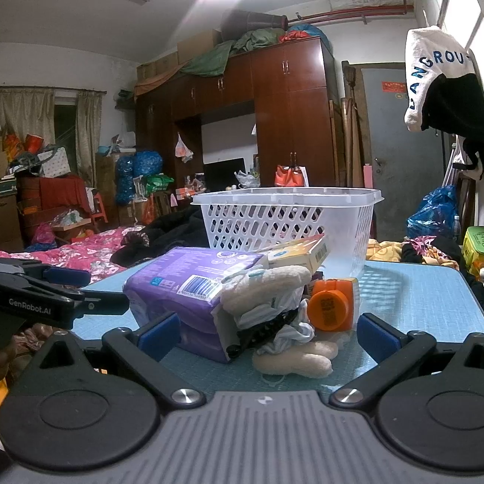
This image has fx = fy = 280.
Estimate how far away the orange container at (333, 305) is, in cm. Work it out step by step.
Actual span ≈ 4.1 cm
Opposite edges: (333, 279), (333, 331)
Span in the image = 331 - 279 = 52 px
Depth = focal length · actual span / span in the image = 280 · 4.1 / 52 = 22.1 cm
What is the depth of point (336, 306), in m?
0.203
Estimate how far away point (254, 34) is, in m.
2.339
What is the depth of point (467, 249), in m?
1.025
